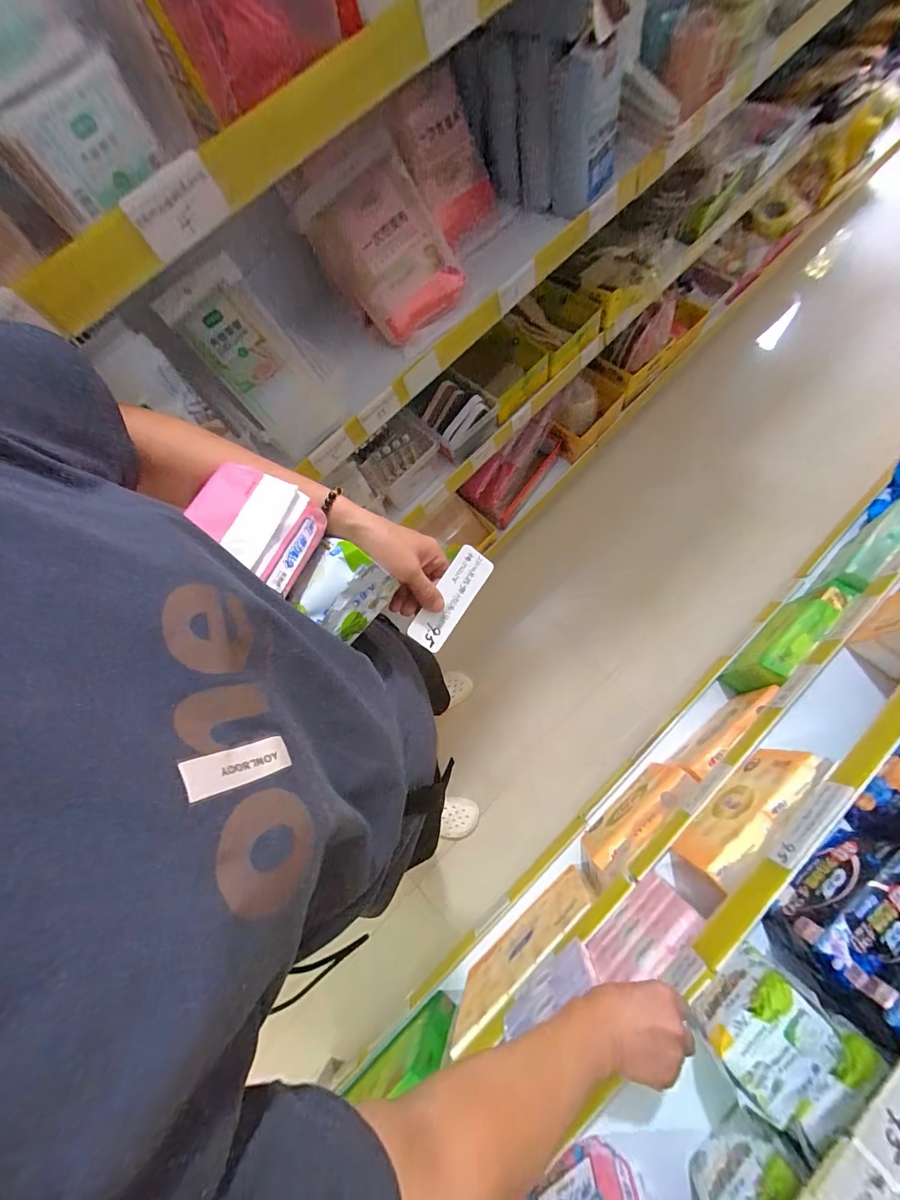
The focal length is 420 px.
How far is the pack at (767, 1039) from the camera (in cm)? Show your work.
Edges: (715, 976), (821, 1086)
True size ≈ 14.5 cm
Size in pixels = √((821 − 715)² + (1086 − 976)²) = 153 px
Depth = focal length × true size / size in pixels = 420 × 14.5 / 153 = 39.8 cm
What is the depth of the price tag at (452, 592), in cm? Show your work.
Edges: (481, 553), (420, 645)
True size ≈ 11.1 cm
Size in pixels = √((481 − 420)² + (645 − 553)²) = 110 px
Depth = focal length × true size / size in pixels = 420 × 11.1 / 110 = 42.4 cm
